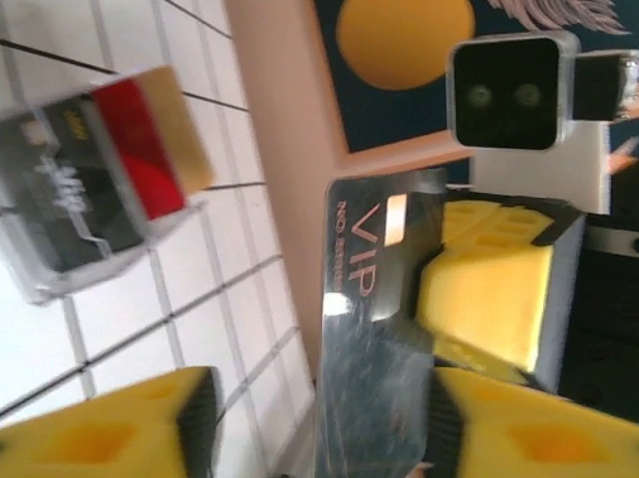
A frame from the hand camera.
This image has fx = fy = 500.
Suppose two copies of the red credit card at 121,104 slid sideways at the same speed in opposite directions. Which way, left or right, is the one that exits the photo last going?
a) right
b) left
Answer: a
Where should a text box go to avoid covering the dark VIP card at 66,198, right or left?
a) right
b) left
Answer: a
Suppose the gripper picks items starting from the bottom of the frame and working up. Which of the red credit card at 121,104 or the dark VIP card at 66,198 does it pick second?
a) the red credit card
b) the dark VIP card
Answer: a
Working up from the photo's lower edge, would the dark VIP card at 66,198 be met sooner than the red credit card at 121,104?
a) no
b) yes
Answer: b
